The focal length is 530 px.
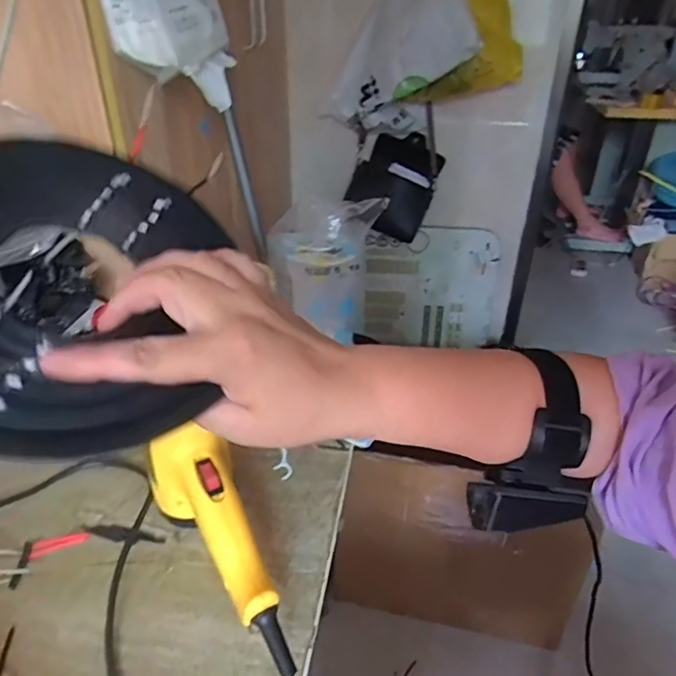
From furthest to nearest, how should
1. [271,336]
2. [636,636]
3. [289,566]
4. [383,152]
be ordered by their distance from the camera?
1. [383,152]
2. [636,636]
3. [289,566]
4. [271,336]

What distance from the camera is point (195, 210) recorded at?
1.032ft

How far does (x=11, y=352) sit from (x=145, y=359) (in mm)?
56

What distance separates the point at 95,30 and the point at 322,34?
76.9 centimetres

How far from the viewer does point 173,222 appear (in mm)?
317

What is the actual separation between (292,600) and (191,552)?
104mm

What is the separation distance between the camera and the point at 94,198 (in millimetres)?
286

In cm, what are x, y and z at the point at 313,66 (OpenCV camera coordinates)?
(-5.9, -65.9, 128.5)

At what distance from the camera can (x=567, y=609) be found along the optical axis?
104.1cm

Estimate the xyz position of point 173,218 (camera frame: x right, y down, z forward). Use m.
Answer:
(-0.098, -0.071, 0.316)

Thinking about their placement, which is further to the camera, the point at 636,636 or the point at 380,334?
the point at 380,334

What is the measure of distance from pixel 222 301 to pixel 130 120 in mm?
518

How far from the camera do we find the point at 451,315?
1533mm

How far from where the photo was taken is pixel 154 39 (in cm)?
59.0

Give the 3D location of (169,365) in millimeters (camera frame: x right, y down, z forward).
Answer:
(-73, 12, 229)

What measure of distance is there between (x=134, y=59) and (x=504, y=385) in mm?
569

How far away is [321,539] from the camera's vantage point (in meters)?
0.484

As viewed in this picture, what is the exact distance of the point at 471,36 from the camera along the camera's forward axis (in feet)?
3.404

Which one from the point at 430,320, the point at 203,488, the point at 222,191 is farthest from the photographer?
the point at 430,320

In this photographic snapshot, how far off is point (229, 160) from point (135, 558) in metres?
0.608

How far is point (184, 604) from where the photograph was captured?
433 mm

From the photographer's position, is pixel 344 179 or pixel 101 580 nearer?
pixel 101 580
